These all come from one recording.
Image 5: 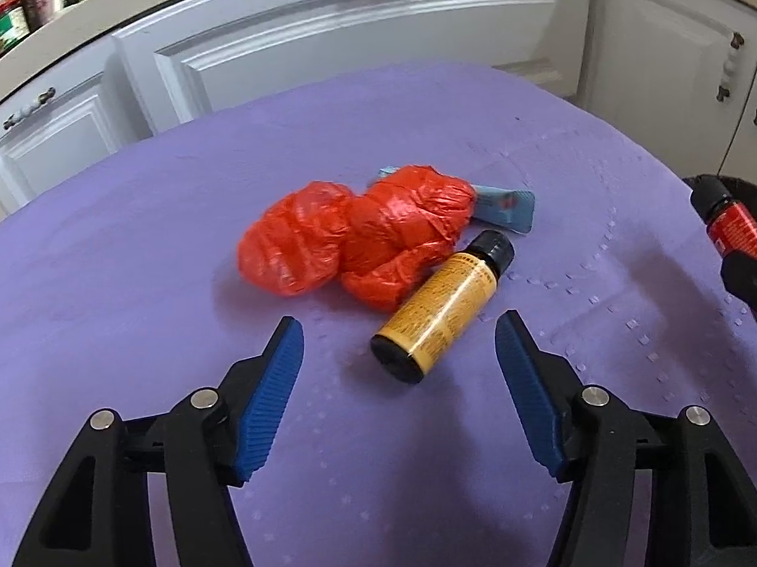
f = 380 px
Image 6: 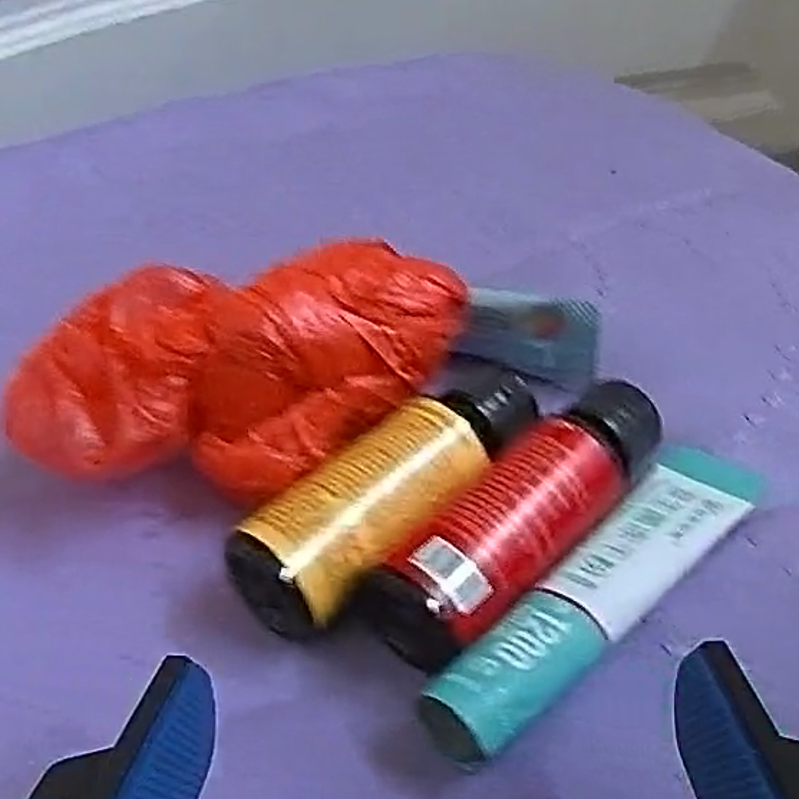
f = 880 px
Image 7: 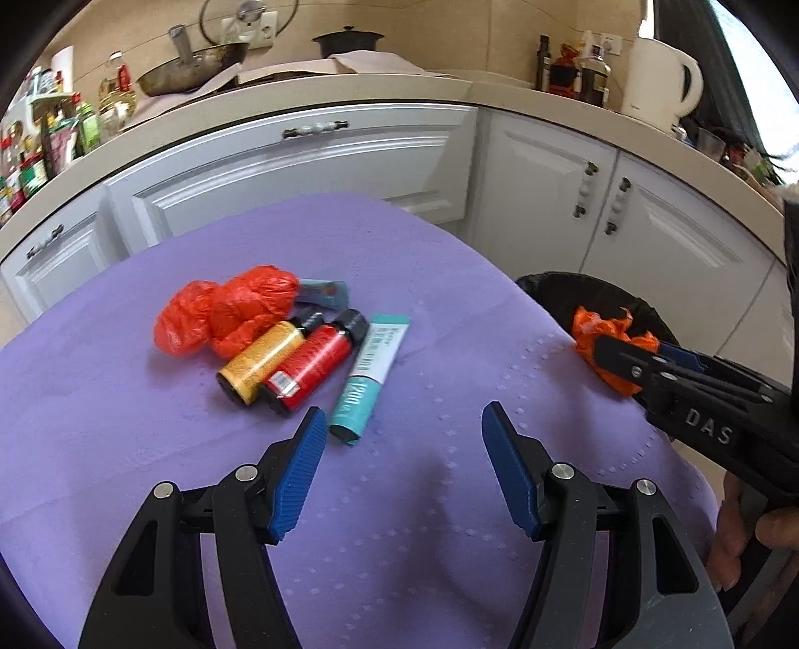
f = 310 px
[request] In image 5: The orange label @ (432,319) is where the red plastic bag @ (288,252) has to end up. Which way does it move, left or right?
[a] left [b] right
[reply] b
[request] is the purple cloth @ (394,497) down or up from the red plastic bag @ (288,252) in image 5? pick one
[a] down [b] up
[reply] a
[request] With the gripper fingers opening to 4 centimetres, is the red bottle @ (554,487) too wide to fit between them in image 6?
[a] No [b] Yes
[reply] a
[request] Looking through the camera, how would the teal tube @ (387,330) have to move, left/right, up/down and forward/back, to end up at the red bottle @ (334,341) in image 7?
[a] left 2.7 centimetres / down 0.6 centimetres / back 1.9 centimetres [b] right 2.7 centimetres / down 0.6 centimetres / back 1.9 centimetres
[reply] a
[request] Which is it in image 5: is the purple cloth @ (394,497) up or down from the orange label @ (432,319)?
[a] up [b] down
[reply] b
